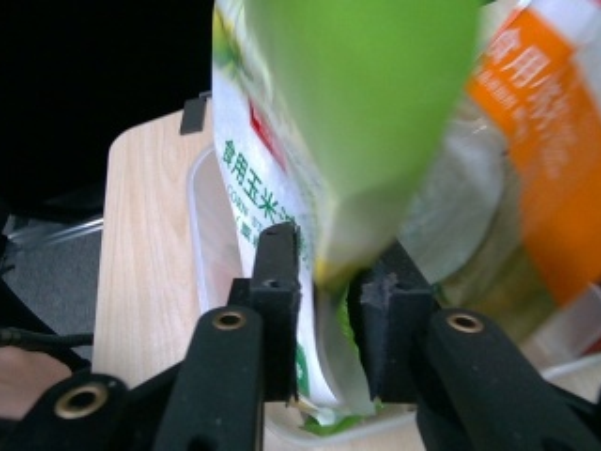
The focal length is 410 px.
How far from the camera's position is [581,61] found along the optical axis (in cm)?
13.5

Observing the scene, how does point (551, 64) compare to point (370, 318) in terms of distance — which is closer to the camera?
point (370, 318)

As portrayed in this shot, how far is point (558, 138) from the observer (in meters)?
0.128

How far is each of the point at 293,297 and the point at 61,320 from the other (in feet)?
4.019

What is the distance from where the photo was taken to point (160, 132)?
37.5cm

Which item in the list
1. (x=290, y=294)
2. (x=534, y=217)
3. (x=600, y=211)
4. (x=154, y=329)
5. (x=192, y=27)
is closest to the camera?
(x=290, y=294)

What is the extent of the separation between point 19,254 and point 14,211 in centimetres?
22.3

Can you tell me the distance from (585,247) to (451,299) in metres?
0.061

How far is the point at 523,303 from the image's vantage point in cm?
12.4

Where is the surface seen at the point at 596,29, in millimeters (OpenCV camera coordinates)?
(98, -65, 139)

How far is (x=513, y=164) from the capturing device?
0.508ft

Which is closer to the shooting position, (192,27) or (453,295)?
(453,295)

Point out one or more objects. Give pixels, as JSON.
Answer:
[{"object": "green packet", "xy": [355, 113]}]

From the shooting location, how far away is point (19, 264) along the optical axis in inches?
47.92

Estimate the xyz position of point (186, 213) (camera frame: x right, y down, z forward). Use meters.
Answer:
(-0.089, -0.010, 0.315)

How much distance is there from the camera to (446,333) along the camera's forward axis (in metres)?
0.067

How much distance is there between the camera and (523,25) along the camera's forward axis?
169 mm

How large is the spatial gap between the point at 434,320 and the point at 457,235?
10.7 cm
